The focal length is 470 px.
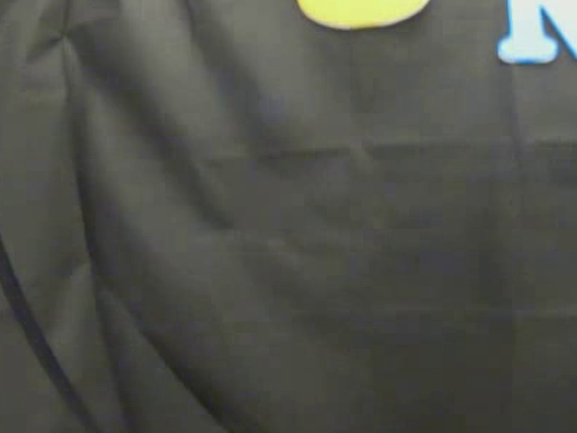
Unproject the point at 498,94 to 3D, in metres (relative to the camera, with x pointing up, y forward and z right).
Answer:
(0.260, 0.748, 0.364)

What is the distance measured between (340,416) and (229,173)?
2.228 feet

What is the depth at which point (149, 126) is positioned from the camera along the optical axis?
0.898m

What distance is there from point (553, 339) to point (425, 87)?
654mm

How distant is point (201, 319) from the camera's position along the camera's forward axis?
99.0cm

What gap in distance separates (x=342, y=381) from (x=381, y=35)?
2.699ft

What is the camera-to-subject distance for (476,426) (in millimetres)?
943

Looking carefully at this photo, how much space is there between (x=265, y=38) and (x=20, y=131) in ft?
1.682

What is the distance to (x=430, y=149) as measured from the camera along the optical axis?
31.54 inches

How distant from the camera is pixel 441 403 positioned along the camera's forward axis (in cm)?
93.4

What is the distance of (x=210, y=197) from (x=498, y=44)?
644 mm

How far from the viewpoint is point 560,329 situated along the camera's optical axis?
0.831 m

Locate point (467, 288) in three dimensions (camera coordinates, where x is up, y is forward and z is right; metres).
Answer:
(-0.158, 0.845, 0.350)

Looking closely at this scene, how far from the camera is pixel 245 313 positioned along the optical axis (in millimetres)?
969

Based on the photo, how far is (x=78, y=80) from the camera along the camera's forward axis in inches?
35.10

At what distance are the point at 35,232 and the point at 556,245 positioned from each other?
3.338 ft

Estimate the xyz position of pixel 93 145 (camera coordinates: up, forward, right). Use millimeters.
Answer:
(175, 900, -410)

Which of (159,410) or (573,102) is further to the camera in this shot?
(159,410)

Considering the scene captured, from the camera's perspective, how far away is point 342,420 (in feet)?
3.281
